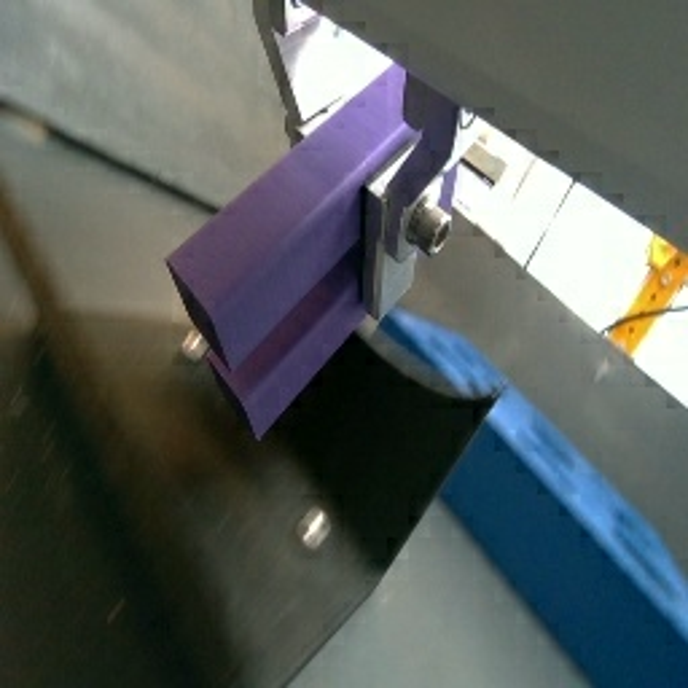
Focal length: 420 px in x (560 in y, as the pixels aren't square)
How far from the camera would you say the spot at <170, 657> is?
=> 0.097 m.
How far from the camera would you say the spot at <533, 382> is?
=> 0.527 m.
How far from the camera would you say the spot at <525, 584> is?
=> 0.235 m.
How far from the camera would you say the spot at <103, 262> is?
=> 0.198 m.
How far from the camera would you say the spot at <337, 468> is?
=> 0.166 m.
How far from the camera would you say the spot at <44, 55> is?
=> 0.254 m.
